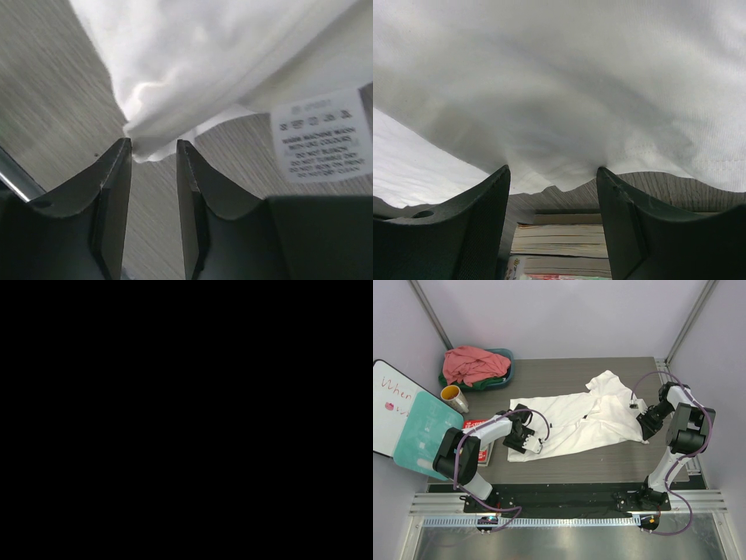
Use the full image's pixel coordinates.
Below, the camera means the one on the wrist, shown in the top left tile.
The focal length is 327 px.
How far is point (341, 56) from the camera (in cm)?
10.7
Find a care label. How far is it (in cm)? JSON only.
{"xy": [324, 135], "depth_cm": 10.7}
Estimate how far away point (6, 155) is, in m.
0.288
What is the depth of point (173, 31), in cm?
11.7
